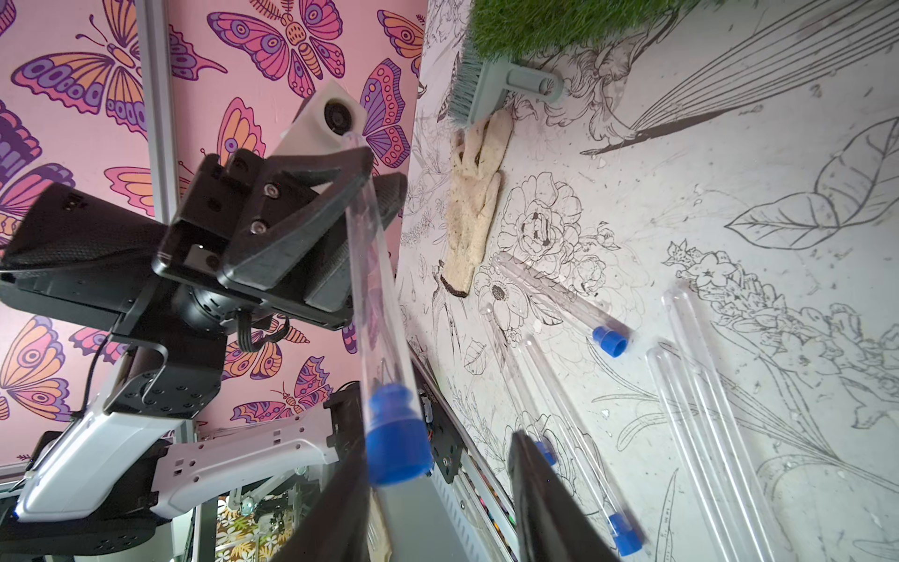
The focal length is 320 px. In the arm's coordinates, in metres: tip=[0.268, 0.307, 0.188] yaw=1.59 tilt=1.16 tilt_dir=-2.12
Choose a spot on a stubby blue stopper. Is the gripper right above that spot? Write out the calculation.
Stubby blue stopper: at (398, 447)
Spot straight below the gripper: (724, 384)
Offset right in the image ≈ 0.014 m, after correcting for the viewing angle (in raw pixels, the point is left of the landing spot)
Offset up in the image ≈ 0.012 m, after correcting for the viewing angle (in raw pixels, the point is below the landing spot)
Image right, in the arm's axes = (cos(yaw), sin(yaw)) = (cos(1.59), sin(1.59)) = (-0.019, 1.000)
Image up, in the arm's axes = (-sin(yaw), cos(yaw)) = (-1.000, -0.019)
Move = offset right · image right + offset up · image up = 0.014 · (-0.019, 1.000) + 0.012 · (-1.000, -0.019) = (-0.012, 0.014) m
New position = tip + move = (0.268, 0.307) + (-0.012, 0.014) = (0.256, 0.321) m
Length of the move = √((-0.012)² + 0.014²) = 0.018 m
Lined up (within 0.02 m)? 0.018 < 0.02, so yes
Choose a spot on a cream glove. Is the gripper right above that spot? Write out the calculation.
Cream glove: at (472, 176)
Spot straight below the gripper: (724, 384)
Offset right in the image ≈ -0.234 m
Offset up in the image ≈ 0.180 m
Image right, in the arm's axes = (cos(yaw), sin(yaw)) = (cos(1.59), sin(1.59)) = (-0.019, 1.000)
Image up, in the arm's axes = (-sin(yaw), cos(yaw)) = (-1.000, -0.019)
Move = offset right · image right + offset up · image up = -0.234 · (-0.019, 1.000) + 0.180 · (-1.000, -0.019) = (-0.176, -0.237) m
New position = tip + move = (0.268, 0.307) + (-0.176, -0.237) = (0.092, 0.070) m
Length of the move = √((-0.176)² + (-0.237)²) = 0.295 m
Lined up (within 0.02 m)? 0.295 ≥ 0.02, so no
